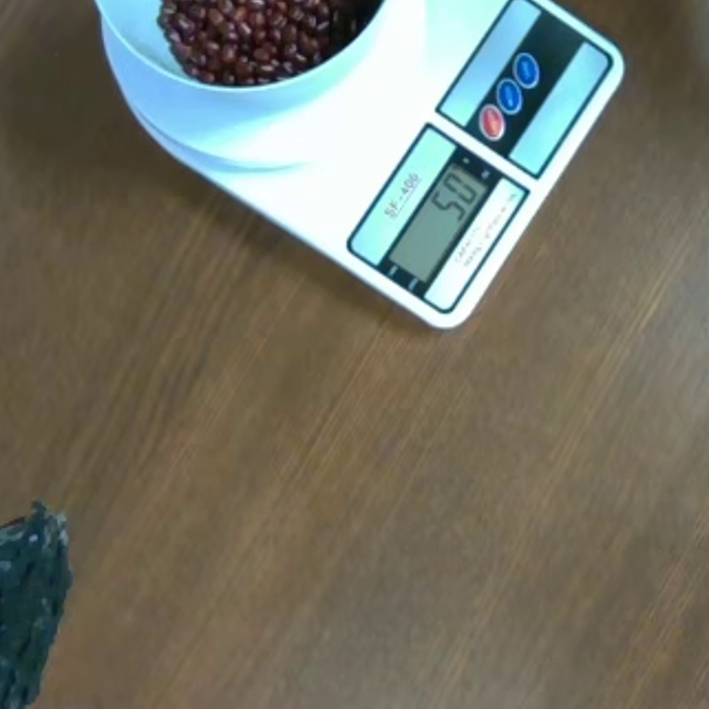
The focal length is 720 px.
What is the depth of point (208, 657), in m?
0.319
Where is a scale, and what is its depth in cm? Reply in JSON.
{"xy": [447, 131], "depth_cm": 32.1}
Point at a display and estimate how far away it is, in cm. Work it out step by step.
Position in the image: (447, 210)
Opposite edges: (407, 270), (471, 174)
Size in the image = √((471 - 407)² + (270 - 174)²) = 115 px
Real size ≈ 5.1 cm
Distance = focal length × real size / size in the image = 720 × 5.1 / 115 = 31.9 cm
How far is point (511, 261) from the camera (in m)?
0.335
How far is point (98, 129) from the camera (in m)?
0.349
